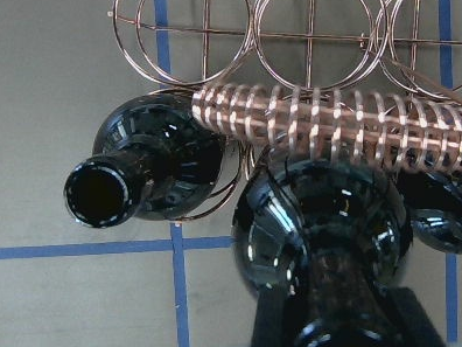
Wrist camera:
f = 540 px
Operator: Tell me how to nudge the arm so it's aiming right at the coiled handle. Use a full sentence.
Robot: Lining the jaws up with the coiled handle requires a translation of 0.011 m to the right and 0.059 m up.
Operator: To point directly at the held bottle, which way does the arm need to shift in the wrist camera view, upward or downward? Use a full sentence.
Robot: The gripper, to aim squarely at the held bottle, must move in the image up.
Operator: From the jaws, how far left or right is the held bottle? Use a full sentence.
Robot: The side-to-side move that centers the gripper on the held bottle is 0.003 m to the left.
